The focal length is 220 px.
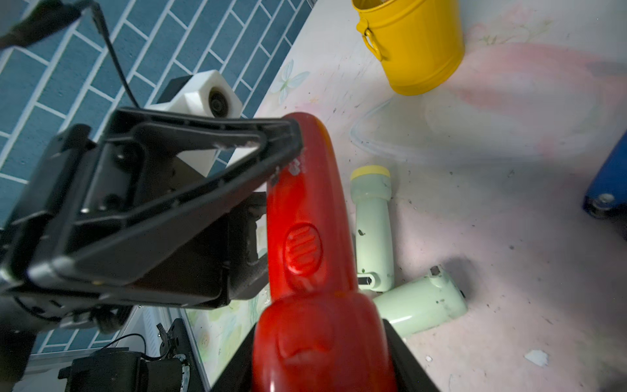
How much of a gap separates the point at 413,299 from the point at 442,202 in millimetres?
100

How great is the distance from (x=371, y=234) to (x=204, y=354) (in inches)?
13.66

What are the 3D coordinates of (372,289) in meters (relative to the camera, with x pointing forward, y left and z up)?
(0.207, -0.052, -0.076)

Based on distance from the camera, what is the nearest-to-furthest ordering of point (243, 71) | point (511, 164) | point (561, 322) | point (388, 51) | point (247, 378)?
1. point (247, 378)
2. point (561, 322)
3. point (511, 164)
4. point (388, 51)
5. point (243, 71)

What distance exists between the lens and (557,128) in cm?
19.2

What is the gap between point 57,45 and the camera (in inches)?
14.09

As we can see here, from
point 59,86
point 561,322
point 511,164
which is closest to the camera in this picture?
point 561,322

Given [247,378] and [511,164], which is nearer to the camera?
[247,378]

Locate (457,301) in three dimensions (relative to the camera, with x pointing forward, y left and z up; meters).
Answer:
(0.167, -0.107, -0.069)

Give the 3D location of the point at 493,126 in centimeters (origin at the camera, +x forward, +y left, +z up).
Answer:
(22.2, -17.8, 7.2)

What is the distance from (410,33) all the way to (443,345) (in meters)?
0.274

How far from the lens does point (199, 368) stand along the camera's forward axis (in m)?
0.359

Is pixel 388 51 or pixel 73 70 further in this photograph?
pixel 73 70

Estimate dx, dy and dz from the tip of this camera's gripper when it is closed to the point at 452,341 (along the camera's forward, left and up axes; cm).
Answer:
(9.2, -11.5, -5.9)

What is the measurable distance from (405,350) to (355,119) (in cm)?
31.4

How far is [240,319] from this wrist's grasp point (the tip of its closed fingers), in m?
0.296

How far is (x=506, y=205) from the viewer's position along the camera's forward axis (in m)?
0.196

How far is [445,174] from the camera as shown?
0.766 feet

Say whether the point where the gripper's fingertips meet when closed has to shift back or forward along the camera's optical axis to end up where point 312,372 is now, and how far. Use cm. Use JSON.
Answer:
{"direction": "back", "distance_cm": 4.1}

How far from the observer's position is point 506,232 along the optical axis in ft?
0.622

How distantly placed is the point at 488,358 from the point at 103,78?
0.659 metres

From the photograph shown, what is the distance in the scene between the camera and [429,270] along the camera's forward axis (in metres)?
0.196

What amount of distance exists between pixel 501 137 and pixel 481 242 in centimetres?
9.9

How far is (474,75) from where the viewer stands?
24.9cm

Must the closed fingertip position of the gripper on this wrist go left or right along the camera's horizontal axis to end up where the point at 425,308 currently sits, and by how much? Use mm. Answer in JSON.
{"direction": "right", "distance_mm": 86}

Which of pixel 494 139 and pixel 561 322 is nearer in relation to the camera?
pixel 561 322

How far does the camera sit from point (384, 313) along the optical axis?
0.190m
